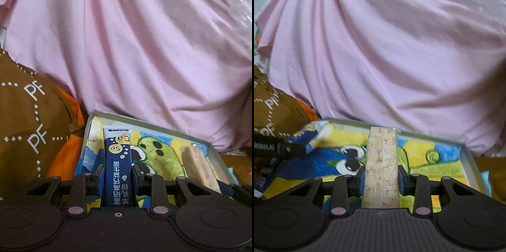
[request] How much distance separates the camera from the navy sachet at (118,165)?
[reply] 5.6 in, roughly.
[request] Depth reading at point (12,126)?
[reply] I'd estimate 4.8 in.
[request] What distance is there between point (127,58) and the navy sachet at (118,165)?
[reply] Straight line: 9.2 in.
